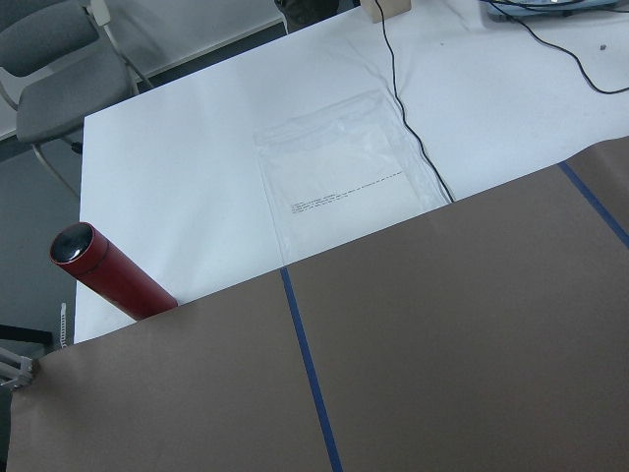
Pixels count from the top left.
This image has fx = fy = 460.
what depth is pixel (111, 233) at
889 millimetres
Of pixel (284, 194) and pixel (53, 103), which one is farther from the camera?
pixel (53, 103)
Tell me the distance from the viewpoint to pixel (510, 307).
526 millimetres
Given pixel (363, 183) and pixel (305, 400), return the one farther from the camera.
pixel (363, 183)
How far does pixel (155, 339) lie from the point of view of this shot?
612 millimetres
